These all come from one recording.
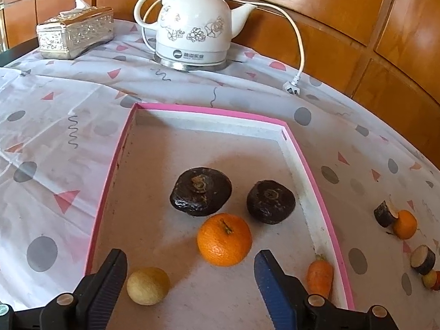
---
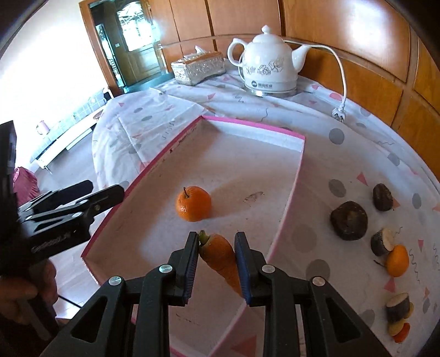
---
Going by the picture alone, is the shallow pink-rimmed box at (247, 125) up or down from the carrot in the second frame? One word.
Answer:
Up.
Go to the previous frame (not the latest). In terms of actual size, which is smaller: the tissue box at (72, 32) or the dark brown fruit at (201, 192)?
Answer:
The dark brown fruit.
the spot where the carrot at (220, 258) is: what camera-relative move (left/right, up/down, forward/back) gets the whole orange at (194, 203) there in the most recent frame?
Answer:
Right by 2.5 cm, down by 3.2 cm, back by 6.2 cm.
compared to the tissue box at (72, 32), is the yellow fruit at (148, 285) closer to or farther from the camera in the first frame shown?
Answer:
Closer.
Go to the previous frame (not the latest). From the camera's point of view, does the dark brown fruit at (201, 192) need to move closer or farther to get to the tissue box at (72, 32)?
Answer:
Farther.
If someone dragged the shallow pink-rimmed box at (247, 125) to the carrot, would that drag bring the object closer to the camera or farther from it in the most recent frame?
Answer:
Closer.
